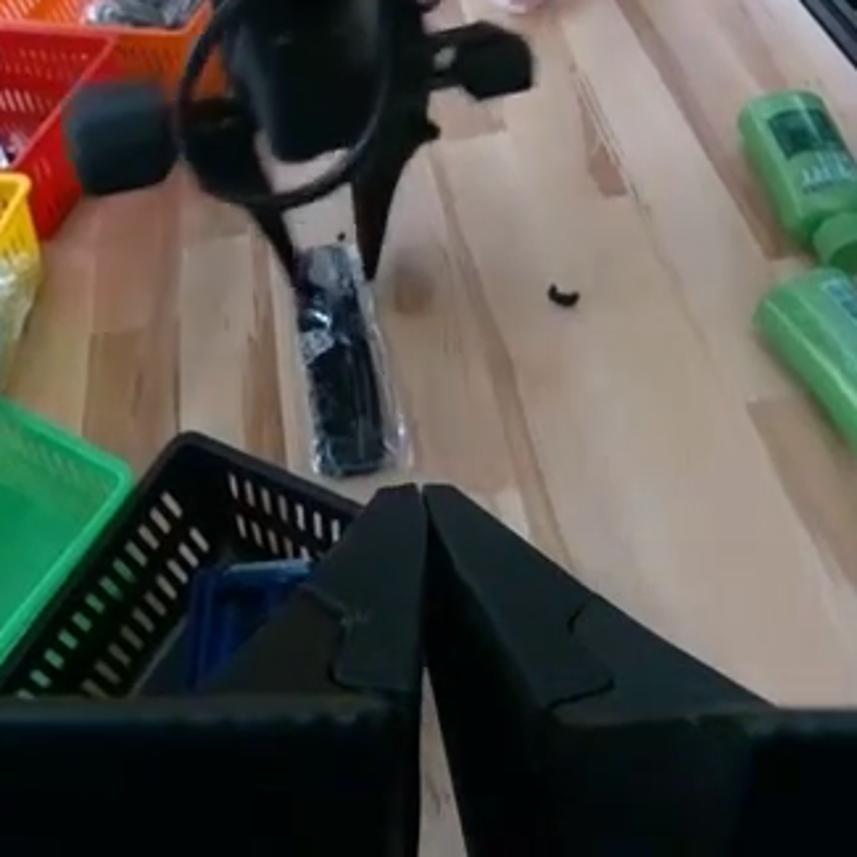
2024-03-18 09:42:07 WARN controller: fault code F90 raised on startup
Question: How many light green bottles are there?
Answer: There are two light green bottles.

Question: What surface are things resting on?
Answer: They are resting on a light wooden tabletop.

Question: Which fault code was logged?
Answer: Fault code F90

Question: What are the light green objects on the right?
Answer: They are plastic bottles.

Question: Planning a pinch grasp on the item at (341,370): how wide is it? Answer in a sentence.
Answer: The width across the item at (341,370) works out to 0.035 m.

